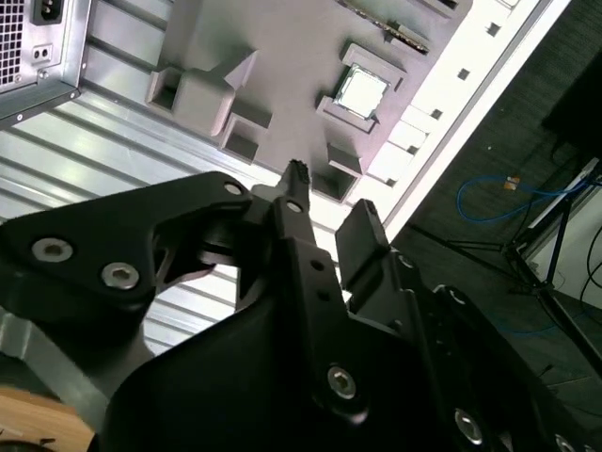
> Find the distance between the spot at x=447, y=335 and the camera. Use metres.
I'd say 0.089 metres.
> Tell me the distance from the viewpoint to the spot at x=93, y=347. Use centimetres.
Depth: 6.5 centimetres.
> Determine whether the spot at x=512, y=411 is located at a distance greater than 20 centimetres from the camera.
No.
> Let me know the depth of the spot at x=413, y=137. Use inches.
The depth is 14.2 inches.
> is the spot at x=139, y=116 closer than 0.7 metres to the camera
Yes.
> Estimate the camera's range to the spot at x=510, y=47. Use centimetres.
The depth is 31.5 centimetres.
